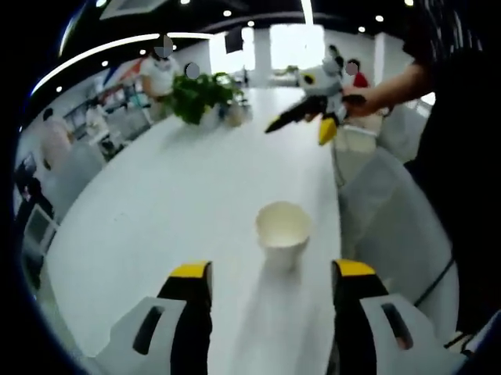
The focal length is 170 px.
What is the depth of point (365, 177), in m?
0.32
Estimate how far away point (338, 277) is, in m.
0.09
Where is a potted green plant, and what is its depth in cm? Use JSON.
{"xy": [193, 97], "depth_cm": 54.1}
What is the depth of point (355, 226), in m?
0.32
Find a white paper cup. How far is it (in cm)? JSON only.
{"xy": [282, 223], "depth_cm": 21.7}
